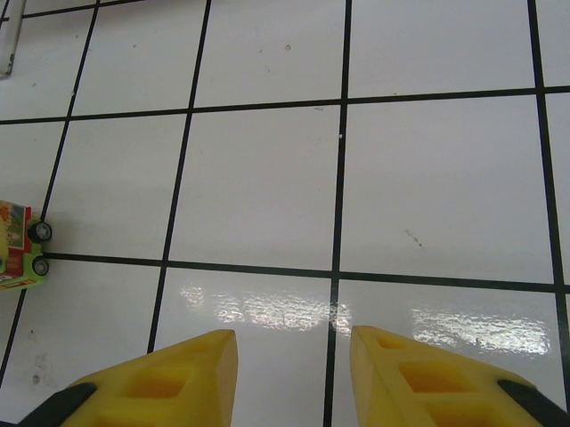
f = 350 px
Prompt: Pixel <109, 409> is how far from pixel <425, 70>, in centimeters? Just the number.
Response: 21.1

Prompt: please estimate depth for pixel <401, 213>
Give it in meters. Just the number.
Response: 0.181

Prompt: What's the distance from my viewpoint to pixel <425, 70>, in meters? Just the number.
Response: 0.197

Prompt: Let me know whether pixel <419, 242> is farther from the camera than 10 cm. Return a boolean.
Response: true

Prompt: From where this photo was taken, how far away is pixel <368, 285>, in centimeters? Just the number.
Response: 17.6

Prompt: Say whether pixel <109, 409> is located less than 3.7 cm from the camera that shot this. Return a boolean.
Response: false

